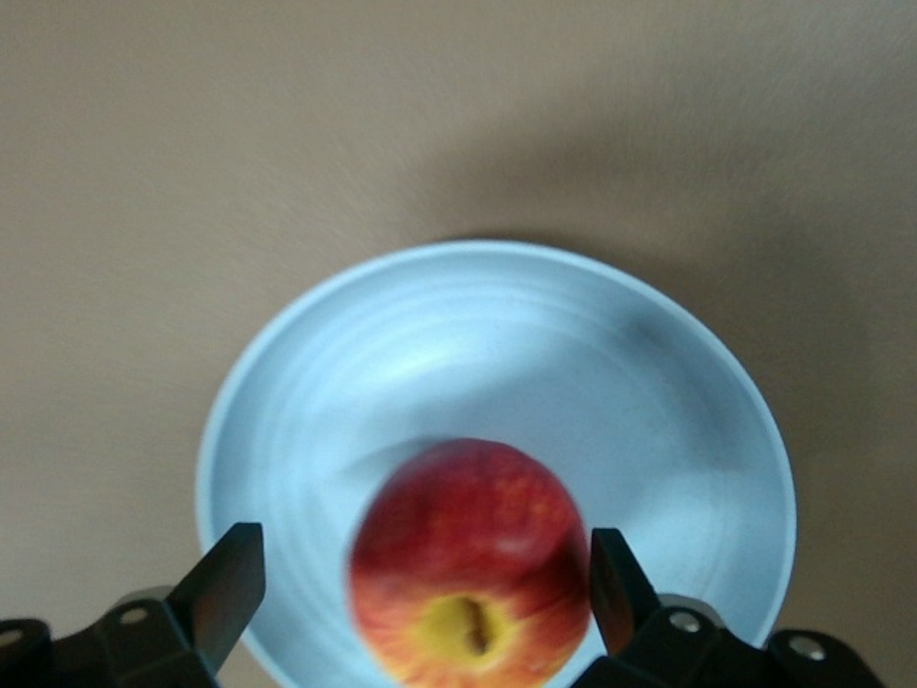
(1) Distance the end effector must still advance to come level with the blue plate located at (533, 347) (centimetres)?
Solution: The blue plate located at (533, 347) lies ahead of the gripper tips, along the gripper axis, by 3.3 centimetres.
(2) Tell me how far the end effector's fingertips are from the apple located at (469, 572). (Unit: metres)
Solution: The Euclidean distance from the gripper fingertips to the apple located at (469, 572) is 0.025 metres.
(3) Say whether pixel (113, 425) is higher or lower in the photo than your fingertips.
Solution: Pixel (113, 425) is higher in the photo.
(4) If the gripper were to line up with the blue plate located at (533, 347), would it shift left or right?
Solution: Relative to the gripper, the blue plate located at (533, 347) is on the right.
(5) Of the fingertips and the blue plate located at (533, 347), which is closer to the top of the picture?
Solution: The blue plate located at (533, 347) is closer to the top edge than the fingertips.
